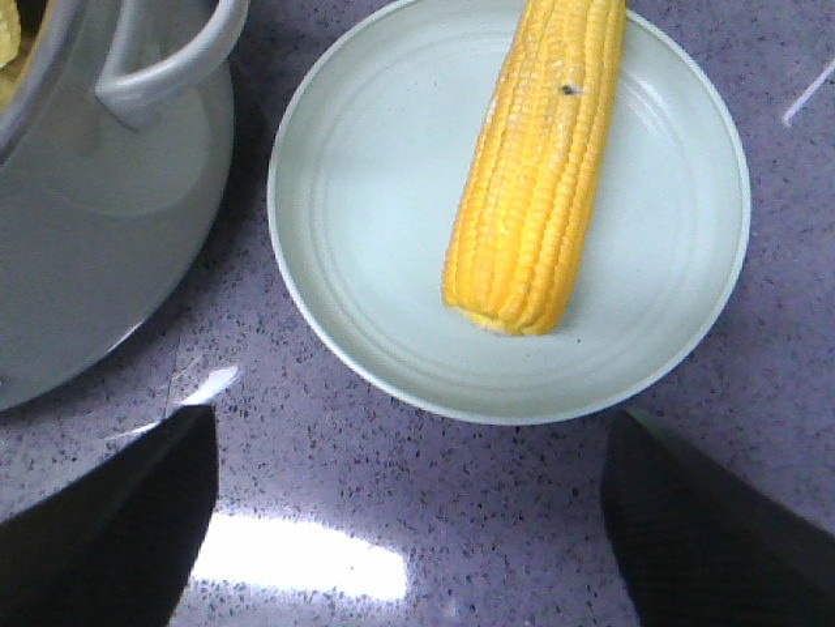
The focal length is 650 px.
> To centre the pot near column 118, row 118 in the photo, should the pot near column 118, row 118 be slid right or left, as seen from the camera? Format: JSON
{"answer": "right"}
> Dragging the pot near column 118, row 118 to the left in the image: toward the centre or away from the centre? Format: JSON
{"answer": "away from the centre"}
